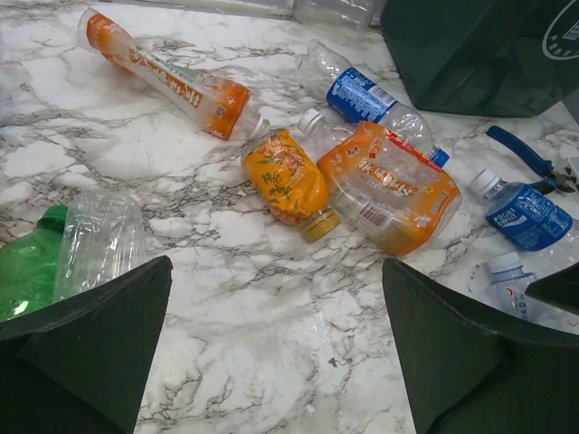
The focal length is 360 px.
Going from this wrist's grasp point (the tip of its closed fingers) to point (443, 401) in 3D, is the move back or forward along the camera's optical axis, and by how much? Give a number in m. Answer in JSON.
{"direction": "back", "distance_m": 0.059}

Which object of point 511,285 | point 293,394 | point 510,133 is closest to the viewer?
point 293,394

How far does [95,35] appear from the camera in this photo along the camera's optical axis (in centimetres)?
34.6

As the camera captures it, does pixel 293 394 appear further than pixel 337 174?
No

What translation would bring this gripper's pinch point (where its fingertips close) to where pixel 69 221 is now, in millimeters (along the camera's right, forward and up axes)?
(-159, 111, 19)

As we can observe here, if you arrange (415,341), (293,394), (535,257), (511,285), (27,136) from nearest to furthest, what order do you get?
(415,341), (293,394), (27,136), (511,285), (535,257)

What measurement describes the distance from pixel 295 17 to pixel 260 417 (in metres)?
0.55

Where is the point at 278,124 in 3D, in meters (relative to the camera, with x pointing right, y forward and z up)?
(-0.018, 0.447, 0.122)

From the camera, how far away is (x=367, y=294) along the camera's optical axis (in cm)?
37.4

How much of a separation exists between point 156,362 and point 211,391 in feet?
0.17

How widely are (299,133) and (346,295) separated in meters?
0.21

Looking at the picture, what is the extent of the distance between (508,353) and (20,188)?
0.40 meters

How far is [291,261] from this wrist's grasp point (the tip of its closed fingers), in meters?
0.22

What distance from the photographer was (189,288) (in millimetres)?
328

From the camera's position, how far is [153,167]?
374 mm

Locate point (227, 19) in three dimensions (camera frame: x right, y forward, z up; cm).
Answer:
(-9.5, 51.2, 29.4)

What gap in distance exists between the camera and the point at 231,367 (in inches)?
12.13

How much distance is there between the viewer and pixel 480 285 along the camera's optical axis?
1.377 feet

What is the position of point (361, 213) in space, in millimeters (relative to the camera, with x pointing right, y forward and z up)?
(71, 364, 8)

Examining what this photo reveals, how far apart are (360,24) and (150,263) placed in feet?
1.77

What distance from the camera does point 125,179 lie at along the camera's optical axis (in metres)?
0.36

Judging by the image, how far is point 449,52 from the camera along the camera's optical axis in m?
0.45

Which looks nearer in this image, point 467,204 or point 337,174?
point 337,174

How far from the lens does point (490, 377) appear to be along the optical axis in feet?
0.22

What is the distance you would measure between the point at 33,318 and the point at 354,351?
304mm

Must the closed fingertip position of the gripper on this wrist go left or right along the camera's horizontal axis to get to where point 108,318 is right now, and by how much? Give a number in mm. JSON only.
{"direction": "left", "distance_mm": 45}
